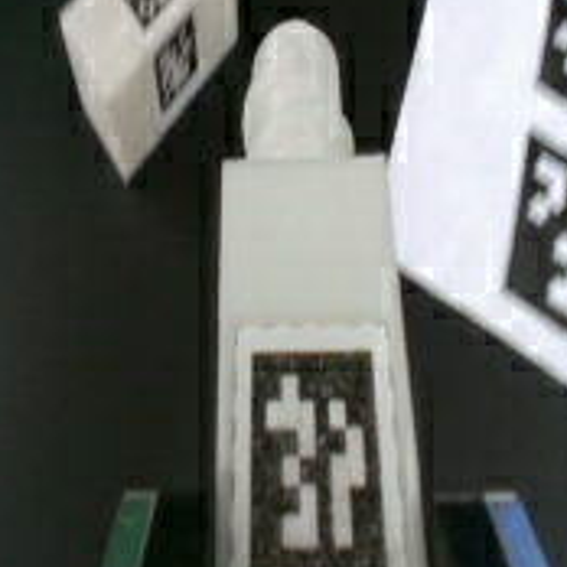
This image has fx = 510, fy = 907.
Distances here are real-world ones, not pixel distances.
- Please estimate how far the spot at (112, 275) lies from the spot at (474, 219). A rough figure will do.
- Approx. 15cm
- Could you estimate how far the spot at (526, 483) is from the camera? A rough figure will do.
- Approx. 19cm
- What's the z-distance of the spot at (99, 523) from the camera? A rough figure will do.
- Approx. 18cm
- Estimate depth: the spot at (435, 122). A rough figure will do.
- Approx. 23cm
